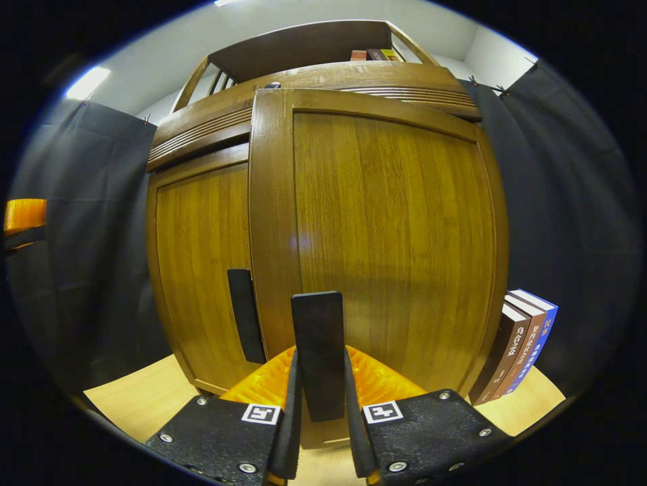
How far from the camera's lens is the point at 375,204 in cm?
18.3

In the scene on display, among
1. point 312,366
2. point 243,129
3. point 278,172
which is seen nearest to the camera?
point 312,366

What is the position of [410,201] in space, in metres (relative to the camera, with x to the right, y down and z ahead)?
(0.080, -0.044, 0.186)

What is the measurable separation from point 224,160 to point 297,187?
0.178 m

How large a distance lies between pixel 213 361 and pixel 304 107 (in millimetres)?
449

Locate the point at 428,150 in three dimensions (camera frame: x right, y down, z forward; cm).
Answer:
(10.9, -10.8, 18.6)

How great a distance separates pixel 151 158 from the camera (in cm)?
28.2

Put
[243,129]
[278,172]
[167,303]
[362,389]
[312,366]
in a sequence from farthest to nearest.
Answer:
[167,303], [243,129], [278,172], [312,366], [362,389]

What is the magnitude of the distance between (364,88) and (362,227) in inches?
8.65

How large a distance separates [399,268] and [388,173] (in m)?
0.099

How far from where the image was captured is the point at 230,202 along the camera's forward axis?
0.886ft

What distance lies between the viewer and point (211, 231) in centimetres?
27.8

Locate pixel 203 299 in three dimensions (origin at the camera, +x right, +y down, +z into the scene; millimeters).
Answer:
(-186, 98, 287)

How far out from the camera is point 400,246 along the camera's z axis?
0.187 m

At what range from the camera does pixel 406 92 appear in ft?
0.663

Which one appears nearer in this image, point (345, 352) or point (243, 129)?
point (345, 352)

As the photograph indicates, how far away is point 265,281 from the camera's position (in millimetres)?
164

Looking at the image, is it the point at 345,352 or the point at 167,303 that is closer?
the point at 345,352

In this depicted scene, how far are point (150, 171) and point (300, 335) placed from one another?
0.405 m

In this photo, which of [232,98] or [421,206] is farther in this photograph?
[232,98]

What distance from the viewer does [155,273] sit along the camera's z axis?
0.301 metres

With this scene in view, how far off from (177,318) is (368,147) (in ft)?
1.373

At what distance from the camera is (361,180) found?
0.181 meters
